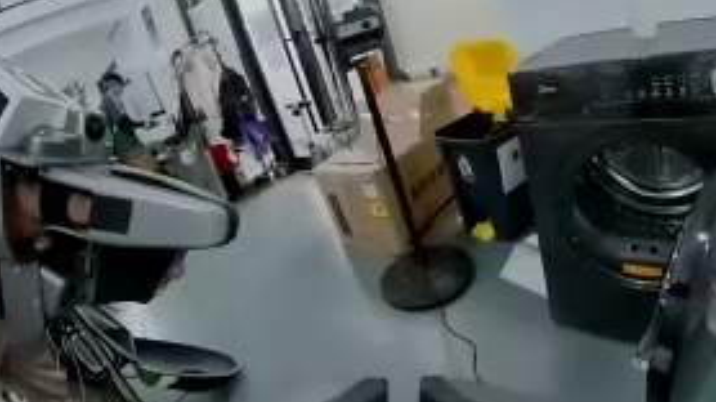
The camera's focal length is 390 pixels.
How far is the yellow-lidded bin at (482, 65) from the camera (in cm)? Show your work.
True size ≈ 32.0 cm
Edges: (476, 108), (486, 42)
Size in the image = sqrt((486 - 476)^2 + (108 - 42)^2) = 67 px
Depth = focal length * true size / size in the image = 390 * 32.0 / 67 = 186.3 cm
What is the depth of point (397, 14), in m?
2.261
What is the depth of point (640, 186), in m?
0.999
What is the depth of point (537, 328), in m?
1.260
